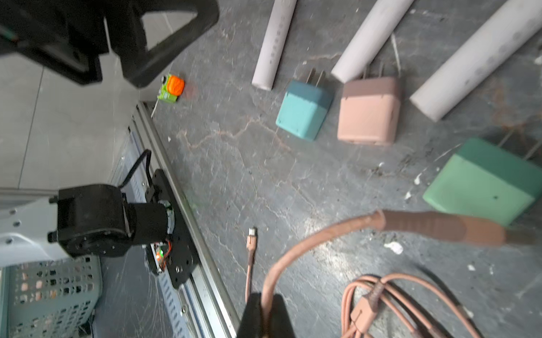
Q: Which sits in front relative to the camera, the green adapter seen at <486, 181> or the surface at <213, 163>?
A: green adapter seen at <486, 181>
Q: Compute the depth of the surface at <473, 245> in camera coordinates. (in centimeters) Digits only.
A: 15.6
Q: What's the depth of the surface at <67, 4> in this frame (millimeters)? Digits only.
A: 132
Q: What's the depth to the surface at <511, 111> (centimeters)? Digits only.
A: 15.1
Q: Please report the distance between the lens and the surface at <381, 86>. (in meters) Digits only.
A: 0.178
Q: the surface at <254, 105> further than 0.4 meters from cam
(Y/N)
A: N
